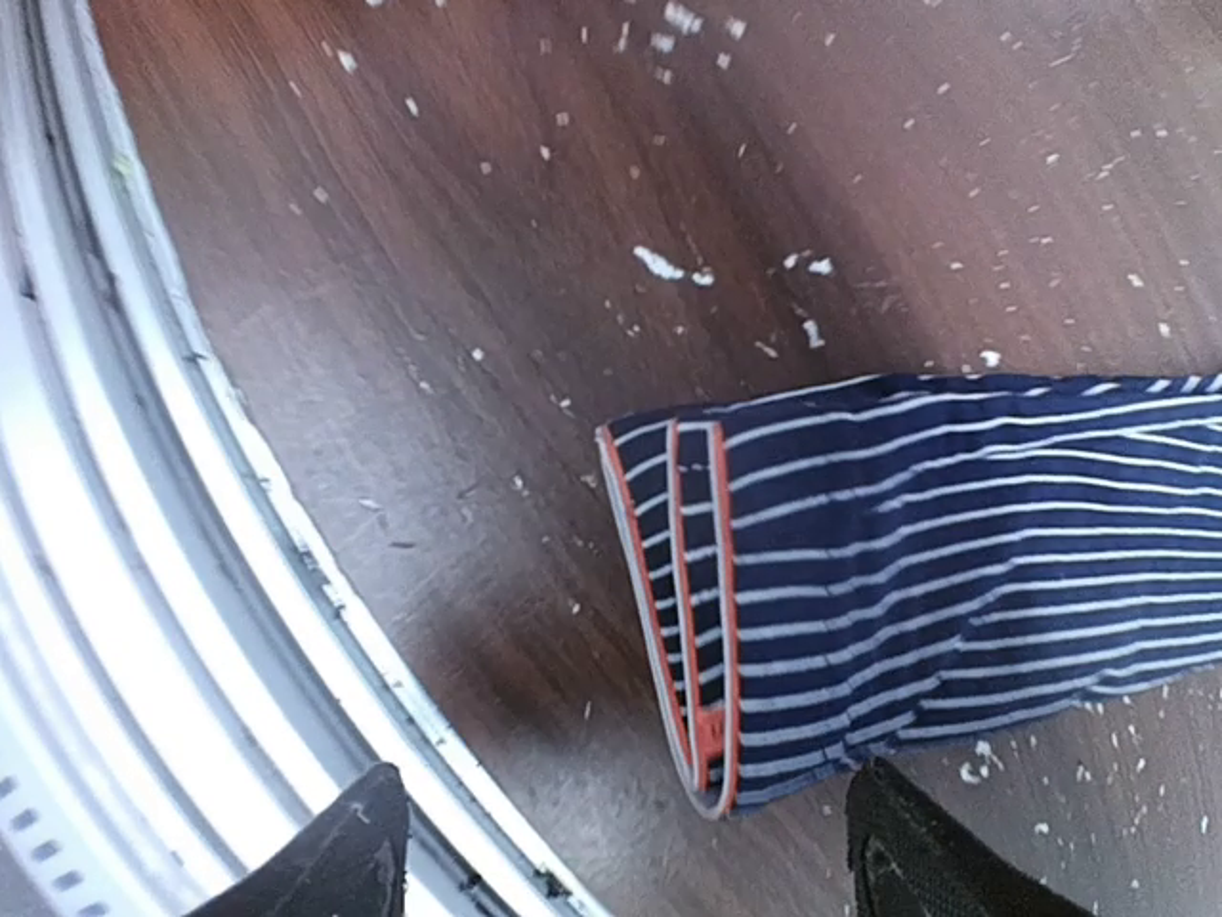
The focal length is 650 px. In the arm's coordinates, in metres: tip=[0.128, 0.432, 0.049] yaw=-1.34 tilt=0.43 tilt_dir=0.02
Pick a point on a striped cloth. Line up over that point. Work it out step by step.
Striped cloth: pixel (881, 564)
Spot straight below the gripper: (610, 710)
Gap right in the image ≈ 0.054 m
Gap up in the image ≈ 0.032 m
Image right, in the arm's axes = (cos(yaw), sin(yaw)) = (cos(-1.34), sin(-1.34)) = (0.229, -0.973)
Image up, in the arm's axes = (-sin(yaw), cos(yaw)) = (0.973, 0.229)
Move = gap right * image right + gap up * image up = 0.054 * (0.229, -0.973) + 0.032 * (0.973, 0.229) = (0.044, -0.045) m
Target = tip + move = (0.128, 0.432) + (0.044, -0.045) = (0.172, 0.387) m
Length of the move = sqrt(0.044^2 + (-0.045)^2) = 0.063 m
Lined up before the move (within 0.02 m)? 0.063 >= 0.02, so no
